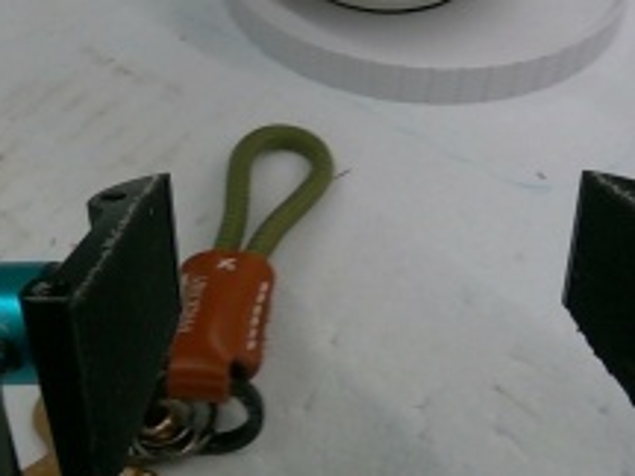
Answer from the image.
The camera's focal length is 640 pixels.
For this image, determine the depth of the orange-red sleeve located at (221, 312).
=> 15 cm.
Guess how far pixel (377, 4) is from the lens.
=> 23 cm.
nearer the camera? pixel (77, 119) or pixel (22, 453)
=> Pixel (22, 453).
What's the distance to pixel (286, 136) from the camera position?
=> 21 cm.
